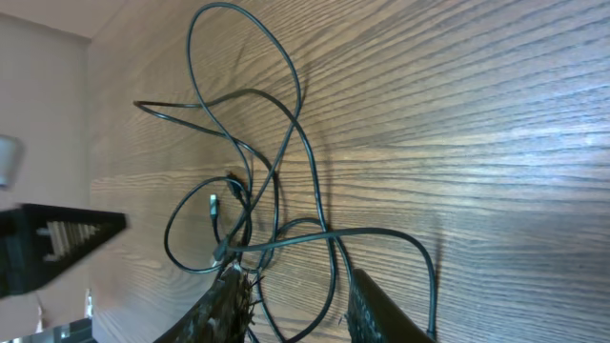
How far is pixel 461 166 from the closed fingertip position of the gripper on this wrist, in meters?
0.171

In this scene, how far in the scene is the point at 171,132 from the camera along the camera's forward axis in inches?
20.30

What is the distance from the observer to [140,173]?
23.78 inches

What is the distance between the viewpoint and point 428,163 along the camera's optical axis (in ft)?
0.765

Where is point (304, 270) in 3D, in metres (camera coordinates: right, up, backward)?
(0.002, -0.102, -0.317)

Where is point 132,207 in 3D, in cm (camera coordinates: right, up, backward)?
(-35.2, -7.7, -63.6)

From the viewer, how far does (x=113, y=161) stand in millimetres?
714

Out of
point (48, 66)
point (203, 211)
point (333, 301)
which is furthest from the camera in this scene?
point (48, 66)

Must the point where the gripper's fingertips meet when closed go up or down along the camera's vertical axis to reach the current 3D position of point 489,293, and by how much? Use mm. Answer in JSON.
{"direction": "down", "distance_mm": 48}

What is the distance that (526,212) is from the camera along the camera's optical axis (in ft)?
0.631

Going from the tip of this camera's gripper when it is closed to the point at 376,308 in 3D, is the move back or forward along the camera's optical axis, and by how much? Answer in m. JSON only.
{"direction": "back", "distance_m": 0.027}

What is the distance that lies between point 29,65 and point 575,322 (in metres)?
1.113

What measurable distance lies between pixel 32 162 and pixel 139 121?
16.32 inches

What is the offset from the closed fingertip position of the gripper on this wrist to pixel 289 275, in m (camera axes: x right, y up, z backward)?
(-0.014, -0.079, -0.237)

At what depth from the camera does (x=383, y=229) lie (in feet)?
0.840

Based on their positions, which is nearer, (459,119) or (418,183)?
(459,119)

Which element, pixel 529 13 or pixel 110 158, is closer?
pixel 529 13

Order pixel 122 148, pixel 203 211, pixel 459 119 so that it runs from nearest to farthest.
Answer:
1. pixel 459 119
2. pixel 203 211
3. pixel 122 148

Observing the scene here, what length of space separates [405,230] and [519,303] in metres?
0.084

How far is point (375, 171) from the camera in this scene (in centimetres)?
26.4

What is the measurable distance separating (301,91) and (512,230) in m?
0.218

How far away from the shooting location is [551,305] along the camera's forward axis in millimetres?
184

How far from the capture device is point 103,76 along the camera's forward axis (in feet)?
2.529

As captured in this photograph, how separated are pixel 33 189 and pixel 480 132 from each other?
99.4cm

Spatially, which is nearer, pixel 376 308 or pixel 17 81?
pixel 376 308

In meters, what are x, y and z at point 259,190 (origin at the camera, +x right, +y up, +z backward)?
(-0.050, -0.023, -0.365)

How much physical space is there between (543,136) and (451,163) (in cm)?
5.6
